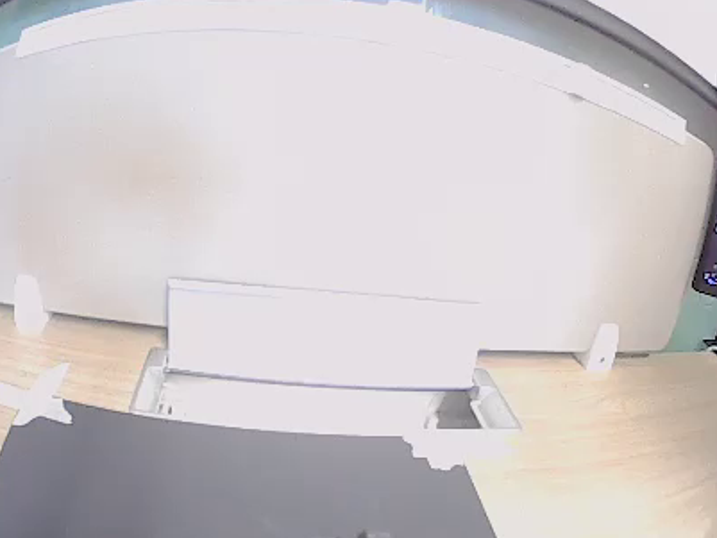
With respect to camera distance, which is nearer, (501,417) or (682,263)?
(501,417)

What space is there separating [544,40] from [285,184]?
0.30m

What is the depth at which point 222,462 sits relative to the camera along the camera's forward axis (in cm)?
34.0

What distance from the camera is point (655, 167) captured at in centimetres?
47.5

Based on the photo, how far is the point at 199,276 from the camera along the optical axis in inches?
17.94

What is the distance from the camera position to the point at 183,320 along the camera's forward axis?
455 millimetres

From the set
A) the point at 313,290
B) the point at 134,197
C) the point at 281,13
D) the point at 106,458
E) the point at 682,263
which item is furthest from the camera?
the point at 682,263

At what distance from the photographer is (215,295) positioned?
1.486ft

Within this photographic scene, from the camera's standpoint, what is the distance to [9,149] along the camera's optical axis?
0.37m

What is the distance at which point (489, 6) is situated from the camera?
40.3cm

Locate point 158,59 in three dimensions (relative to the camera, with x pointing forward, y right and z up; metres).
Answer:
(0.370, -0.177, 0.187)

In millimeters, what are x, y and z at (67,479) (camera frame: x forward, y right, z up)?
(267, -216, -152)

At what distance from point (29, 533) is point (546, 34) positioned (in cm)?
63.0

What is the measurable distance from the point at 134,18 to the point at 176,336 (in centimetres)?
31.8

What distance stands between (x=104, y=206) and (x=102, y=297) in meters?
0.10

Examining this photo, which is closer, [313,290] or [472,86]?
[472,86]

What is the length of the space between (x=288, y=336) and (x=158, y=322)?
0.443 feet

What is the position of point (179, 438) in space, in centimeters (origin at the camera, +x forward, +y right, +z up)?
(35.2, -14.0, -13.1)

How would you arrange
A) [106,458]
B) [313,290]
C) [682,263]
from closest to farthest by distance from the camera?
[106,458], [313,290], [682,263]

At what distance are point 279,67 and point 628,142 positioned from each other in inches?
14.51

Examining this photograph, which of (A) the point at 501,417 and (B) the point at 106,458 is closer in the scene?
(B) the point at 106,458

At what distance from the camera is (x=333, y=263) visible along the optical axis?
468mm

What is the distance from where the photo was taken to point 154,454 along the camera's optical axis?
327 millimetres
